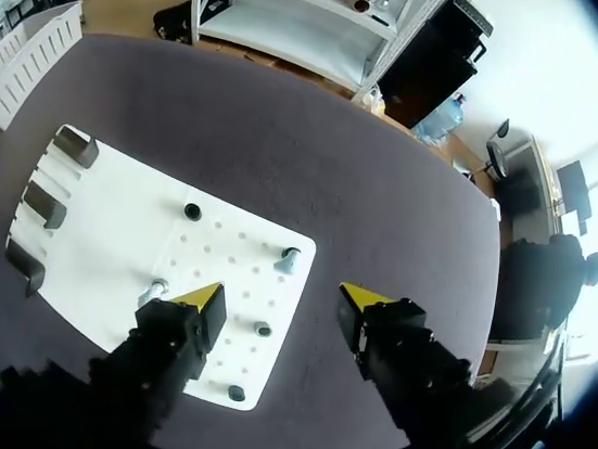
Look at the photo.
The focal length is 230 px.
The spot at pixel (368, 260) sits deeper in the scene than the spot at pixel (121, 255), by 7.1 centimetres.
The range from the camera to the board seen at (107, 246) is 13.3 centimetres.
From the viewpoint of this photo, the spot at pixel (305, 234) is 19.3 centimetres away.
